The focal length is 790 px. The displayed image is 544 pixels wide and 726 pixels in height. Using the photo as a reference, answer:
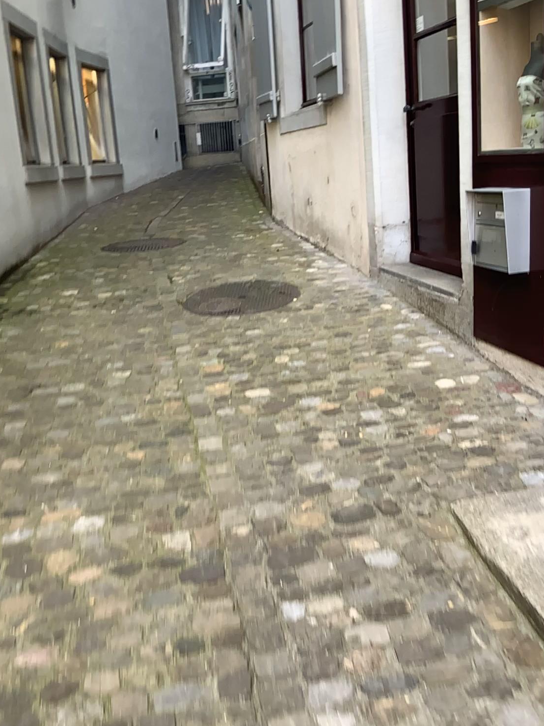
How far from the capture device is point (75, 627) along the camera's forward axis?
6.62 feet

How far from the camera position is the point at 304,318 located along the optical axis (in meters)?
4.25

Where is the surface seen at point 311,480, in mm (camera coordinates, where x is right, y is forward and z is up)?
(130, 2618, -390)

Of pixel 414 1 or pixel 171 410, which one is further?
pixel 414 1

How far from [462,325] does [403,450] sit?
110 cm

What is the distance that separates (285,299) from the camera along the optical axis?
4.60 meters

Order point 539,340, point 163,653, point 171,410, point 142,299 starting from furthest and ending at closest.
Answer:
point 142,299 > point 171,410 > point 539,340 > point 163,653

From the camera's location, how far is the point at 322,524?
2374 millimetres

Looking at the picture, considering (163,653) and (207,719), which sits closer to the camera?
(207,719)

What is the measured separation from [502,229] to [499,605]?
5.41 ft

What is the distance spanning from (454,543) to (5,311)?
3.59 m

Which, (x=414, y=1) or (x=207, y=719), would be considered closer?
(x=207, y=719)

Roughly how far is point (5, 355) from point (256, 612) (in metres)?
2.57

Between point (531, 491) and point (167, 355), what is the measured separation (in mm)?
2021

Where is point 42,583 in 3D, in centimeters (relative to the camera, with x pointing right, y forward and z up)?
(-65, 220, -62)

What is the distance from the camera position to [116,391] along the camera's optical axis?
3491 millimetres

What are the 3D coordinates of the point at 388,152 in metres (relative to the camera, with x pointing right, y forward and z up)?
(0.68, 4.59, 1.23)

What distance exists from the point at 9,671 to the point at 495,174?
2.51m

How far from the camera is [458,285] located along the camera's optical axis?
12.4 feet

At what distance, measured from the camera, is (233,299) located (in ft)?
15.4

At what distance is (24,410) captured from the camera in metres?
3.37

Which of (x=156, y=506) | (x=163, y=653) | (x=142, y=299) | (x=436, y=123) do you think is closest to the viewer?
(x=163, y=653)

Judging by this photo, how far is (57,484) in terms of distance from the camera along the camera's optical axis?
8.97ft
